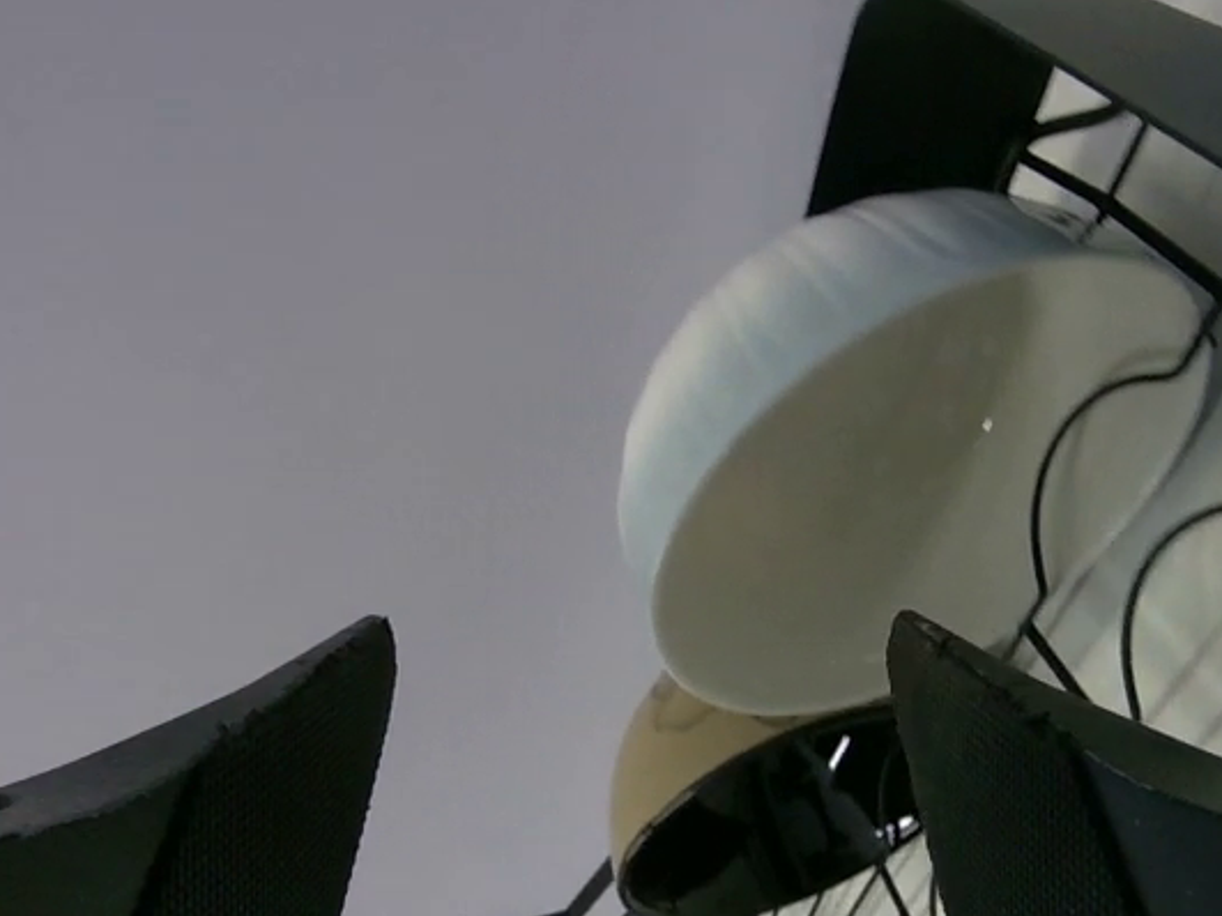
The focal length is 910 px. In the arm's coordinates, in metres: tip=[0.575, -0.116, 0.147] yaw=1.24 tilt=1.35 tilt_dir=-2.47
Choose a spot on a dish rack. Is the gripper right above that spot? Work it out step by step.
Dish rack: at (951, 63)
Spot straight below the gripper: (1216, 552)
Gap right in the image ≈ -0.056 m
Gap up in the image ≈ 0.094 m
Image right, in the arm's axes = (cos(yaw), sin(yaw)) = (cos(1.24), sin(1.24)) = (0.325, 0.946)
Image up, in the arm's axes = (-sin(yaw), cos(yaw)) = (-0.946, 0.325)
Move = gap right · image right + gap up · image up = -0.056 · (0.325, 0.946) + 0.094 · (-0.946, 0.325) = (-0.107, -0.022) m
New position = tip + move = (0.575, -0.116) + (-0.107, -0.022) = (0.468, -0.138) m
Distance to move = √((-0.107)² + (-0.022)²) = 0.109 m
Lined up (within 0.02 m)? 0.109 ≥ 0.02, so no
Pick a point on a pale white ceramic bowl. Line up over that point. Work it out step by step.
Pale white ceramic bowl: at (834, 339)
Spot straight below the gripper: (1216, 552)
Gap right in the image ≈ 0.003 m
Gap up in the image ≈ 0.046 m
Image right, in the arm's axes = (cos(yaw), sin(yaw)) = (cos(1.24), sin(1.24)) = (0.325, 0.946)
Image up, in the arm's axes = (-sin(yaw), cos(yaw)) = (-0.946, 0.325)
Move = gap right · image right + gap up · image up = 0.003 · (0.325, 0.946) + 0.046 · (-0.946, 0.325) = (-0.043, 0.018) m
New position = tip + move = (0.575, -0.116) + (-0.043, 0.018) = (0.532, -0.098) m
Distance to move = √((-0.043)² + 0.018²) = 0.047 m
Lined up already (within 0.02 m)? 0.047 ≥ 0.02, so no
